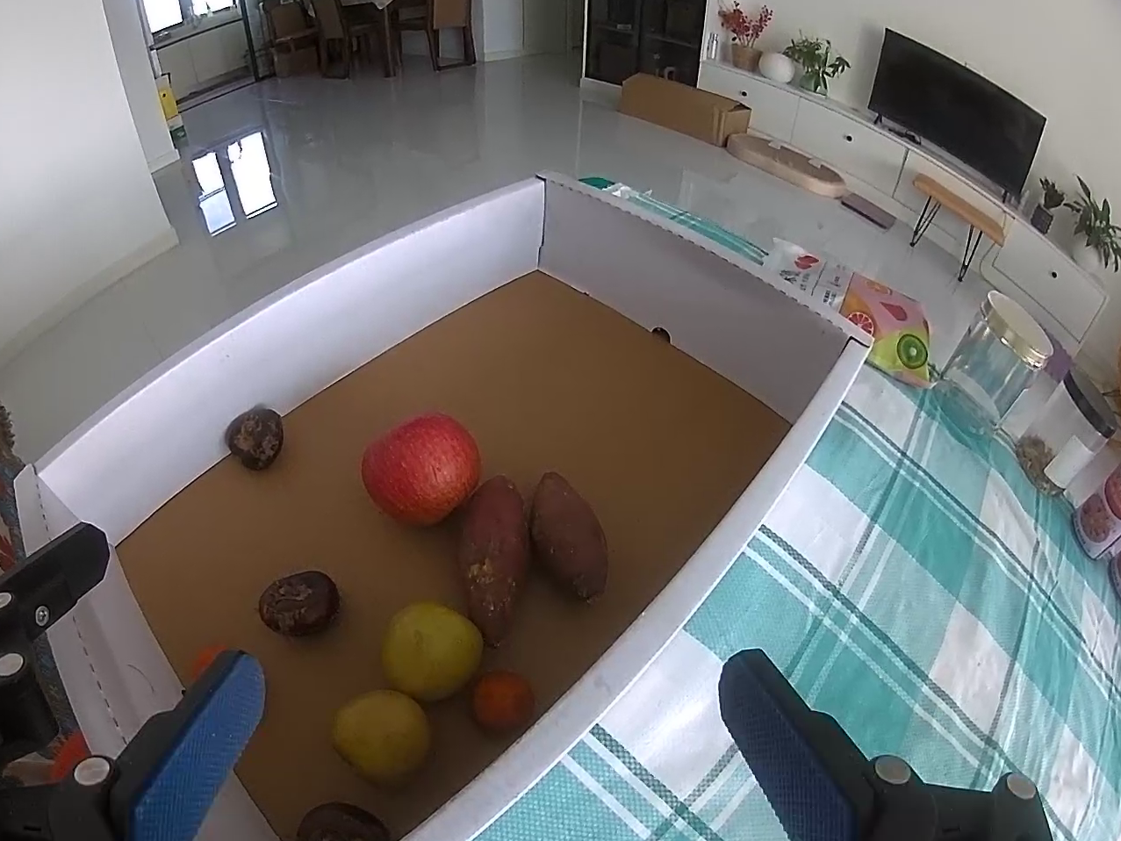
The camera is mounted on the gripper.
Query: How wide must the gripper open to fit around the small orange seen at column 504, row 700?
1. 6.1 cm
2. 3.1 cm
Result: 2. 3.1 cm
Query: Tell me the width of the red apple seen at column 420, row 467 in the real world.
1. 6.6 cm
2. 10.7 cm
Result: 1. 6.6 cm
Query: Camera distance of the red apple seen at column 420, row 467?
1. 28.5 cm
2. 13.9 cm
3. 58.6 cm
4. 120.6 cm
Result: 1. 28.5 cm
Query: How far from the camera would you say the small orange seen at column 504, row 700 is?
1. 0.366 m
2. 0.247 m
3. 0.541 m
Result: 2. 0.247 m
